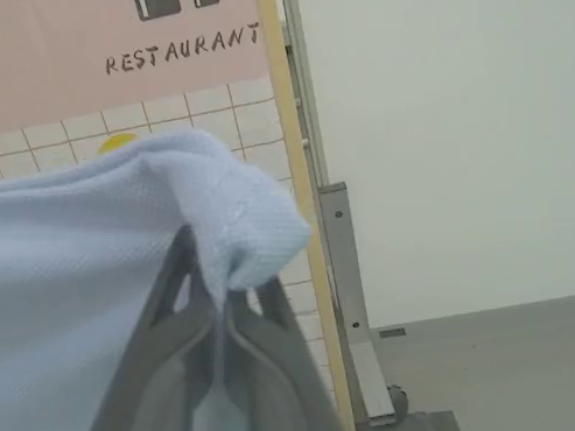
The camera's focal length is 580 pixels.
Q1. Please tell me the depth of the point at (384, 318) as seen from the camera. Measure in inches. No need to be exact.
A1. about 40 inches

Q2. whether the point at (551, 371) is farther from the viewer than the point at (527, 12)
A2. yes

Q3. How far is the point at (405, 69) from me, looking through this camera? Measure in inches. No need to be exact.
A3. about 31 inches

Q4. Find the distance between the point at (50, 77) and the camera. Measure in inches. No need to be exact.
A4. about 24 inches

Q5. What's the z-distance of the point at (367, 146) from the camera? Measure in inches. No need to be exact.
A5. about 33 inches

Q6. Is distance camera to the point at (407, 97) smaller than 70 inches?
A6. yes

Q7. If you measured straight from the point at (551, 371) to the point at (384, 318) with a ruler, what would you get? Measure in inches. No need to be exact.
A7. about 10 inches

